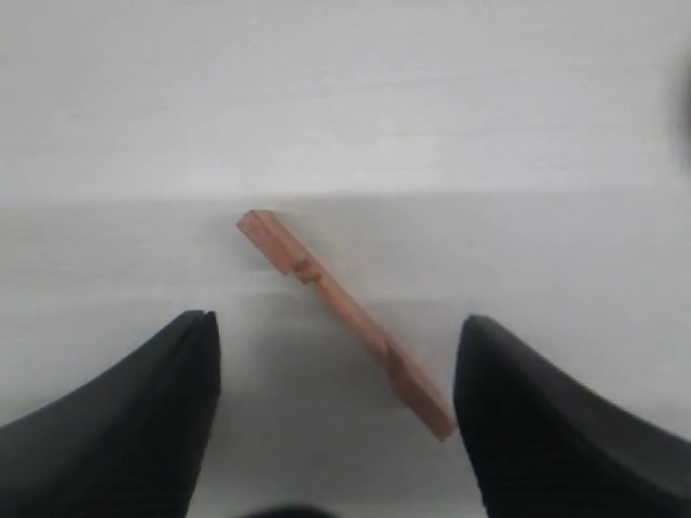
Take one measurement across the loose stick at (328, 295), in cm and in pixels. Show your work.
True size: about 7.5 cm
Edges: (249, 212), (455, 429)
Size in the image = sqrt((455 - 249)^2 + (429 - 212)^2) = 299 px
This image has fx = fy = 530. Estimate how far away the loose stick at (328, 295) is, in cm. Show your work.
Distance from the camera = focal length * true size / size in the image = 530 * 7.5 / 299 = 13.3 cm
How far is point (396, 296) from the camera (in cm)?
15.1
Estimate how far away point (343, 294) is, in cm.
14.9
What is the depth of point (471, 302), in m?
0.151
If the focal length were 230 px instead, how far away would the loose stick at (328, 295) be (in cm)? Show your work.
Distance from the camera = focal length * true size / size in the image = 230 * 7.5 / 299 = 5.8 cm
